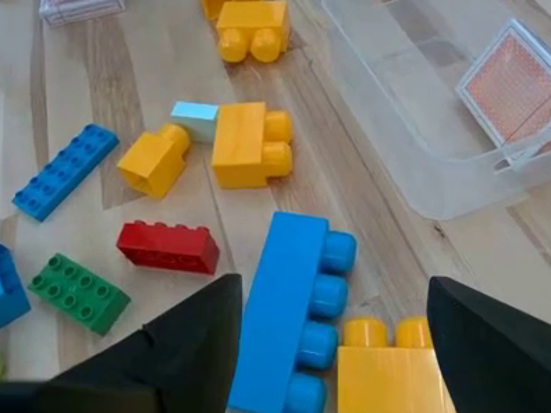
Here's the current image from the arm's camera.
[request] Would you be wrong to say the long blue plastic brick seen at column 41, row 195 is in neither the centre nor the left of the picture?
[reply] yes
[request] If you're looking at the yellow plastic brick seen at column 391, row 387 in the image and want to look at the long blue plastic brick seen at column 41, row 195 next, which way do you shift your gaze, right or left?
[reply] left
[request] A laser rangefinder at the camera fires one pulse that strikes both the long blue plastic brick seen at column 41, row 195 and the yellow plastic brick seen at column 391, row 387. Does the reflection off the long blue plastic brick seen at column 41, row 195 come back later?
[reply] yes
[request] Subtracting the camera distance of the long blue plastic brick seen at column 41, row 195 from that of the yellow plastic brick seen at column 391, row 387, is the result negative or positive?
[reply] negative
